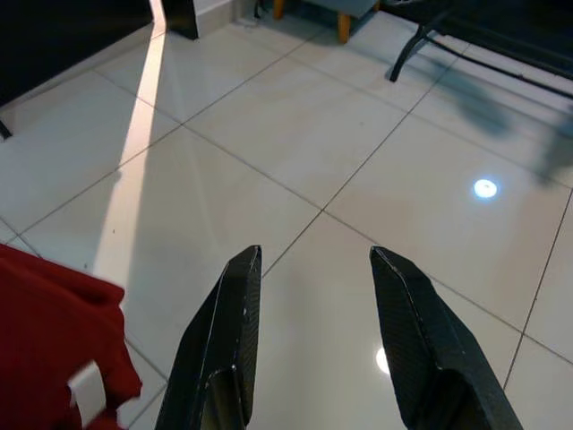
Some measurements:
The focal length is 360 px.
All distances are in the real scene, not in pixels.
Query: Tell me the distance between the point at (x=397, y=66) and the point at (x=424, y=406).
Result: approx 143.8 cm
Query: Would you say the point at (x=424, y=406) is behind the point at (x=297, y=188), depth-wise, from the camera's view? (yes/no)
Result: no
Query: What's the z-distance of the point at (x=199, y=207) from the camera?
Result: It's about 95.1 cm away.
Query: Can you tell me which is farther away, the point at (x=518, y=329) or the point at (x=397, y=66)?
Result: The farther one is the point at (x=397, y=66).
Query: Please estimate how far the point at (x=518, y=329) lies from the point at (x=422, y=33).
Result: They're about 107.0 cm apart.
